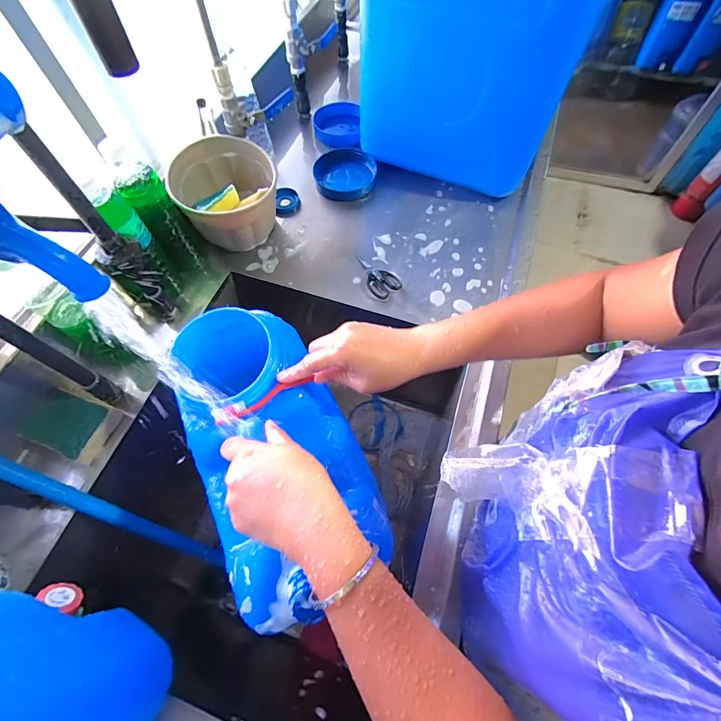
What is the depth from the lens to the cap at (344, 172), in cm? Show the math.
Edge pixels: (312, 172), (377, 172)
Actual size parallel to the image plane ≈ 12.7 cm
Size in pixels = 377 - 312 = 65 px
Focal length ≈ 360 px
Distance from the camera = focal length × actual size / size in pixels = 360 × 12.7 / 65 = 70.3 cm
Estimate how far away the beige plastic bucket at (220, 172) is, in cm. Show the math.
Edge pixels: (225, 134), (225, 250)
Actual size parallel to the image plane ≈ 20.0 cm
Size in pixels = 250 - 134 = 116 px
Distance from the camera = focal length × actual size / size in pixels = 360 × 20.0 / 116 = 62.1 cm
